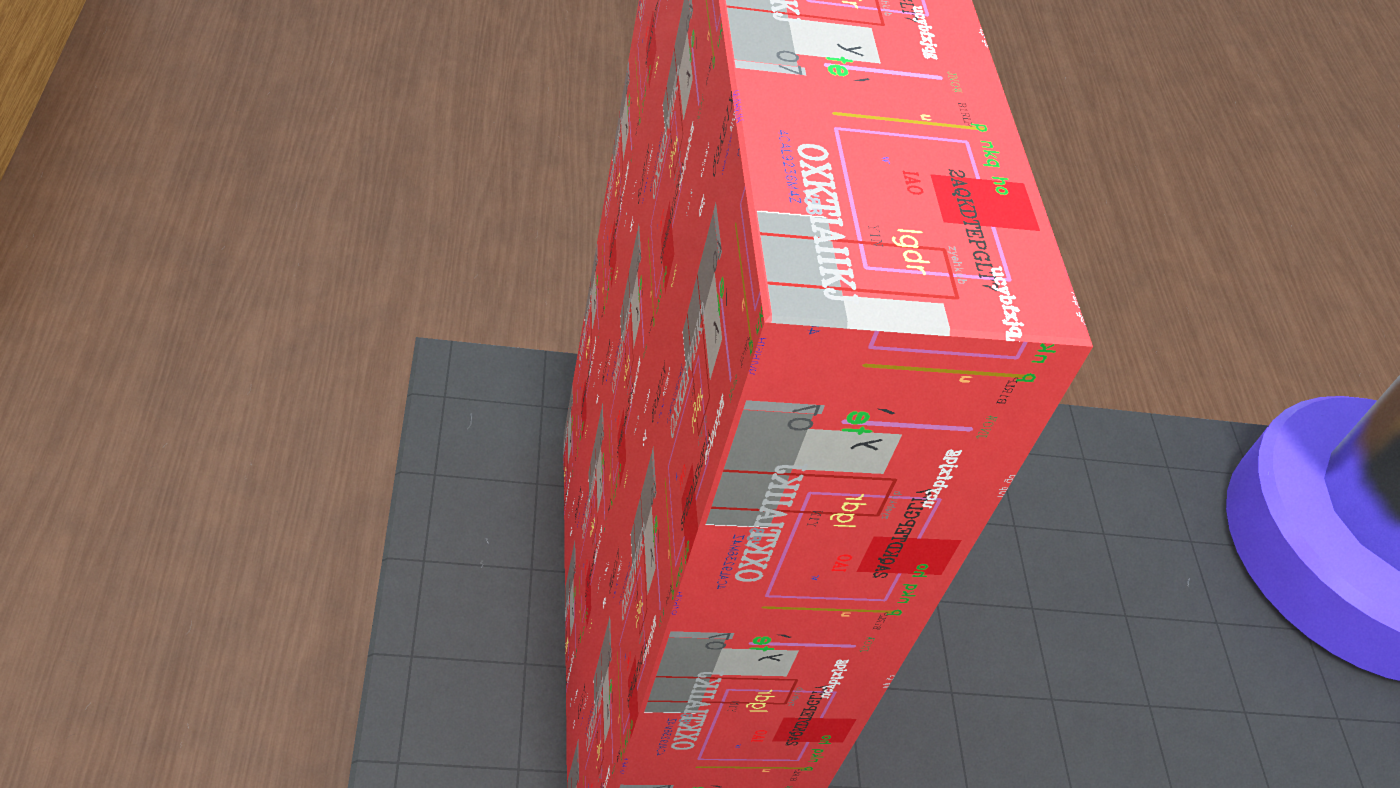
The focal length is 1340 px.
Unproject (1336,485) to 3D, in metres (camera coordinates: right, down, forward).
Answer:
(0.250, 0.036, 0.526)

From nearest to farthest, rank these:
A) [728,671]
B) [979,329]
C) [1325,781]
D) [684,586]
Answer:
[979,329], [684,586], [728,671], [1325,781]

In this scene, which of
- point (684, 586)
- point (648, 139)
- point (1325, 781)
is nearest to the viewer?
point (684, 586)

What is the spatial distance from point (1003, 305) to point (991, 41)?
2.41m

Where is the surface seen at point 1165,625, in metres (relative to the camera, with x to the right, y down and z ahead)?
(0.180, 0.089, 0.518)

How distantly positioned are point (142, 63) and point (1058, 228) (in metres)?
1.44

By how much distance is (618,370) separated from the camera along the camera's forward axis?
368 millimetres

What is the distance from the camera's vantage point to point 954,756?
46.4cm

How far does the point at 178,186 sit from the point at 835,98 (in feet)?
5.90

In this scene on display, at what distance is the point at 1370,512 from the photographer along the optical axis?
50.9cm

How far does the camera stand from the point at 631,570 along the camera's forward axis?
32.0 centimetres

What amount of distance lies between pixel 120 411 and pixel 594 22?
107.8 centimetres

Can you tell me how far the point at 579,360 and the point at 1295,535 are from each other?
0.924ft

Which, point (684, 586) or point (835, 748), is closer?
point (684, 586)

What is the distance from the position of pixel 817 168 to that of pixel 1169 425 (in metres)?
0.41

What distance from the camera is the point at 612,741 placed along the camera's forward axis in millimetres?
334

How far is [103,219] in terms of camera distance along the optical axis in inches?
70.64

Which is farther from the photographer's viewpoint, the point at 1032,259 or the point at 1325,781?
the point at 1325,781

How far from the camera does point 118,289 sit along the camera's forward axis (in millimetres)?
1722

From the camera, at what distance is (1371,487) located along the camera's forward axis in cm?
50.7

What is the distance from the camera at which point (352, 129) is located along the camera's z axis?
200.1 cm

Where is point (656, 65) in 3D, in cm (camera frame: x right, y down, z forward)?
(-1.1, -8.1, 33.2)

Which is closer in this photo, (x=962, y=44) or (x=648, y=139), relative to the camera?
(x=962, y=44)
